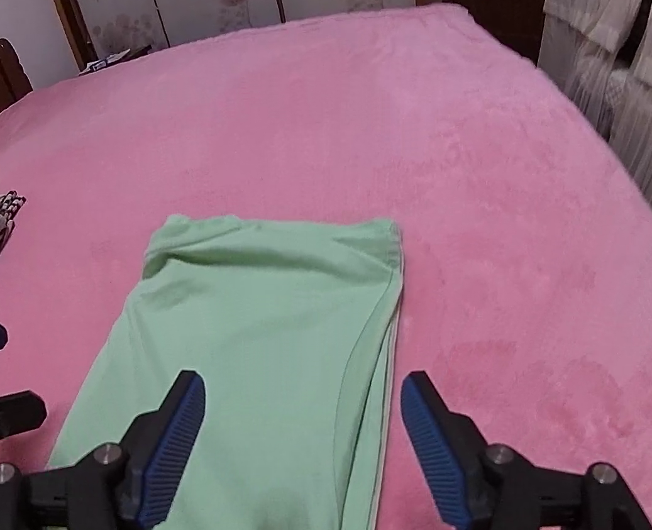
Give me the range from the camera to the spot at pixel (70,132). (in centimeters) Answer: 75.8 cm
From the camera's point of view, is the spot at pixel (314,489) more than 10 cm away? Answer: Yes
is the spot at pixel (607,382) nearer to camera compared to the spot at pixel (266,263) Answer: Yes
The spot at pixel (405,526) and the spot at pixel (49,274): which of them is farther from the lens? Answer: The spot at pixel (49,274)
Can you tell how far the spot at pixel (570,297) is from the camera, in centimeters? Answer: 24.5 cm
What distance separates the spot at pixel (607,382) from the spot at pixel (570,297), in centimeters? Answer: 7.2 cm
